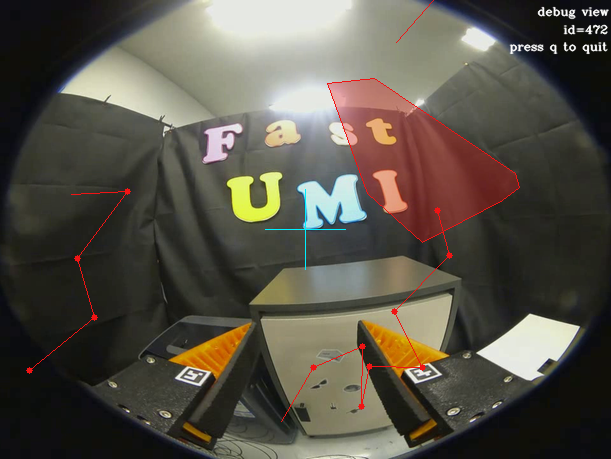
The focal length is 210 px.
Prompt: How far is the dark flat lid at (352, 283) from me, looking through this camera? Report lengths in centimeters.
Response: 39.6 centimetres.

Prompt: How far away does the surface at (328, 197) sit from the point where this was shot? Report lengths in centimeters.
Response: 113.3 centimetres.

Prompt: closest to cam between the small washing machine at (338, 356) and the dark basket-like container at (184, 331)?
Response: The small washing machine.

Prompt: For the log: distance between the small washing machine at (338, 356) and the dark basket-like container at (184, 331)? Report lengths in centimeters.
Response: 58.9 centimetres.

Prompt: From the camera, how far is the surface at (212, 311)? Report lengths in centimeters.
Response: 102.0 centimetres.

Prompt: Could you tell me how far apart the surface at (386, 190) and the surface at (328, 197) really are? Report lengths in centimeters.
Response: 34.4 centimetres.

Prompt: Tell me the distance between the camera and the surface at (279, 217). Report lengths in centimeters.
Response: 114.3 centimetres.

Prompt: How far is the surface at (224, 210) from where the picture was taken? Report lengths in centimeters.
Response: 111.1 centimetres.

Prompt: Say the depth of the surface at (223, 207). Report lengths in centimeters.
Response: 111.0 centimetres.

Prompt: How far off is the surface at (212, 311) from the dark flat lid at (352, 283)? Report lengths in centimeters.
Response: 97.6 centimetres.

